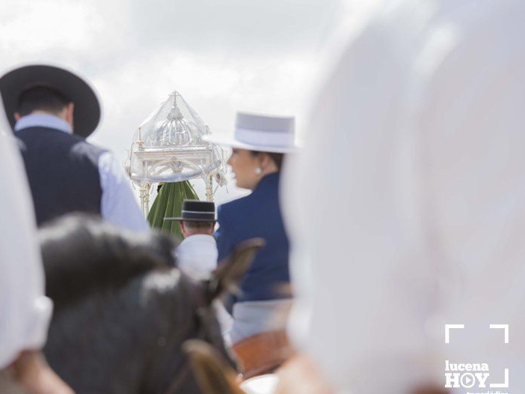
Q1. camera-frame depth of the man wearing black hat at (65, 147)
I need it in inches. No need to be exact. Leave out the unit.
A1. 191

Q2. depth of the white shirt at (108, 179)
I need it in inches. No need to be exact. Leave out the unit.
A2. 192

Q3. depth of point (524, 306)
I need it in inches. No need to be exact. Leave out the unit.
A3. 95

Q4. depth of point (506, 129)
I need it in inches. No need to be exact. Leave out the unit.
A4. 95

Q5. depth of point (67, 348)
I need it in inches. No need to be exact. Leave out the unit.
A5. 126

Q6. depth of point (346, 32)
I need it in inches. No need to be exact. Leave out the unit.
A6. 97

